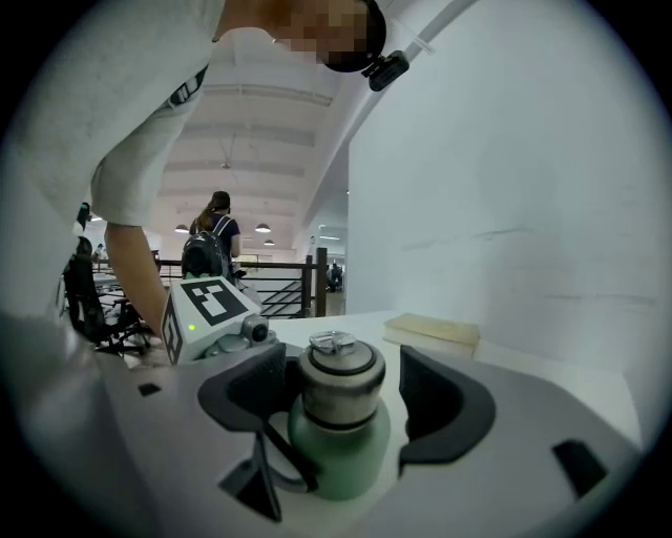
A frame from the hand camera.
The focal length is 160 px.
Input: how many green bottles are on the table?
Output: there is one green bottle.
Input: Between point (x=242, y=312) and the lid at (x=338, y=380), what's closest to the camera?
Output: the lid at (x=338, y=380)
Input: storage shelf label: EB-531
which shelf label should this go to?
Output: EB-531
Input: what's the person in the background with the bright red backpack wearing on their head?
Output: a dark cap, but the backpack is black
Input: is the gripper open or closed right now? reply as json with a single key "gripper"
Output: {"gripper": "open"}
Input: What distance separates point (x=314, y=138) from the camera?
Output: roughly 2.84 m
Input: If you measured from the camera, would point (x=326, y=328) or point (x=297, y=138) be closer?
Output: point (x=326, y=328)
